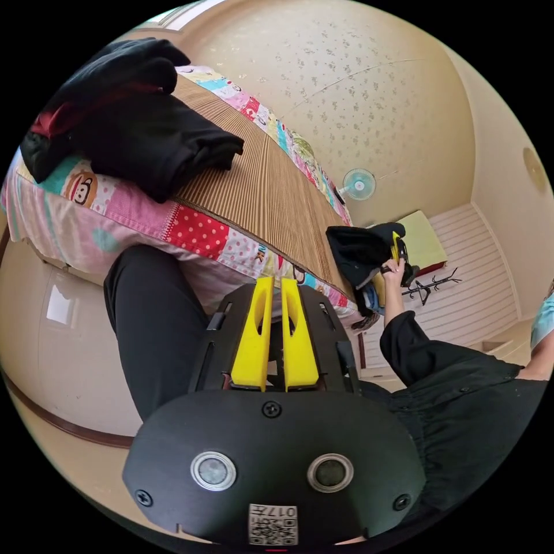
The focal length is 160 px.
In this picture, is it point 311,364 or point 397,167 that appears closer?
point 311,364

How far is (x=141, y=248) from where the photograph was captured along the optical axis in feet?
0.719

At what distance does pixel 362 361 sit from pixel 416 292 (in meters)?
1.386

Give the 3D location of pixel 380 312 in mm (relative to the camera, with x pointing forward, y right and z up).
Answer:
(866, 616, -177)

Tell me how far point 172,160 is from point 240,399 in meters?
0.241

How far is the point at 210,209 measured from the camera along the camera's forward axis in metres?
0.276

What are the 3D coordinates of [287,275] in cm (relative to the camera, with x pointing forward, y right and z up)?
(42.3, 2.3, 2.0)

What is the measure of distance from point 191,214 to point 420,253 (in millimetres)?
2615

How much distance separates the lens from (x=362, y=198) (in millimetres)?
1455

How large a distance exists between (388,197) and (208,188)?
91.89 inches

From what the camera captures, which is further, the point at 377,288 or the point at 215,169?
the point at 377,288

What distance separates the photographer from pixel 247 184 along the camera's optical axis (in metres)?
0.390

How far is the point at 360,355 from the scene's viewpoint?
235.4 cm

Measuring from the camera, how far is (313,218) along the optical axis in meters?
0.699

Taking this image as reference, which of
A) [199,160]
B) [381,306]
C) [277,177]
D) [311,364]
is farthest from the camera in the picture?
[381,306]

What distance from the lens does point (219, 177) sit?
1.049 ft

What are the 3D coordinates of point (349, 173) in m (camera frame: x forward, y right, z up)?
(1.343, 0.719, 1.108)

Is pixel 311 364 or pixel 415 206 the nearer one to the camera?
pixel 311 364

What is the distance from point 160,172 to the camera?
142 mm

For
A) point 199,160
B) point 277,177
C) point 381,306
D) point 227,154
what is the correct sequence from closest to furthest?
1. point 199,160
2. point 227,154
3. point 277,177
4. point 381,306

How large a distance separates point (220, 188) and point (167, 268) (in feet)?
0.675

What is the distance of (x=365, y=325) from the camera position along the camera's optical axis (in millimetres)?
1028

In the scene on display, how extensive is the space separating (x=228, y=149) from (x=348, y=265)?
64.2 centimetres
